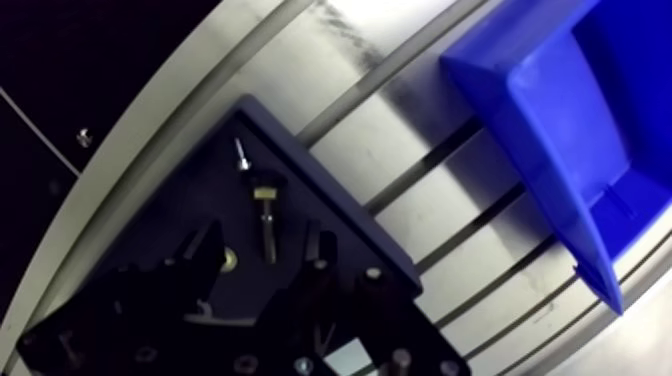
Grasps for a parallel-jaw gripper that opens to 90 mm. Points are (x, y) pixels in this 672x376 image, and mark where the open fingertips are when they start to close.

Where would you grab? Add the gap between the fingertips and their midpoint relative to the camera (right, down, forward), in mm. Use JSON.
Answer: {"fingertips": [[235, 211], [313, 195]], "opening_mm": 38, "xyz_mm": [-27, 3, 181]}

